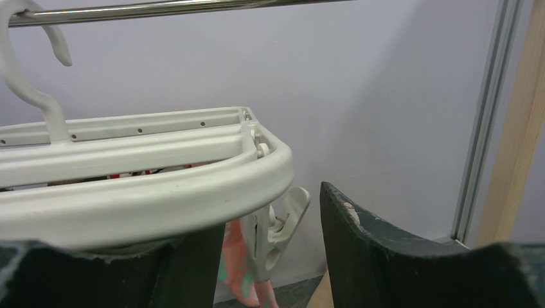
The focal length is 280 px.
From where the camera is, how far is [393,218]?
70.9 centimetres

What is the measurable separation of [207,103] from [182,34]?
12.3cm

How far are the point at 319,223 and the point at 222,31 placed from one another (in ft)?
1.512

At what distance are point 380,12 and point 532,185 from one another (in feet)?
1.592

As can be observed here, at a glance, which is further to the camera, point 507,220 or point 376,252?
point 507,220

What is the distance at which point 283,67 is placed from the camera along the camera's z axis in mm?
524

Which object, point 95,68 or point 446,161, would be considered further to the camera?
point 446,161

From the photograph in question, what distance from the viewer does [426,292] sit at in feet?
0.162

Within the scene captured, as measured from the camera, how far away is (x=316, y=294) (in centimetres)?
58.6

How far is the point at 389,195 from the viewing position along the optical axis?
68.2cm

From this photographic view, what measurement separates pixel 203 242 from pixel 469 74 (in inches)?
29.08

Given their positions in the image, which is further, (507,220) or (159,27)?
(159,27)

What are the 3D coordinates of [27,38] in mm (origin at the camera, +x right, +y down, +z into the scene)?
(-380, -178, 419)

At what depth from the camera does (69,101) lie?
45.7 centimetres

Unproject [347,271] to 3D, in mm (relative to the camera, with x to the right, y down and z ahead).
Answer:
(23, 38, 90)

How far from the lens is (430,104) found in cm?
63.1

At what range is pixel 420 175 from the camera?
0.688 m

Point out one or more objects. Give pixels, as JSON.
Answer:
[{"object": "pink sock", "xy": [238, 270]}]
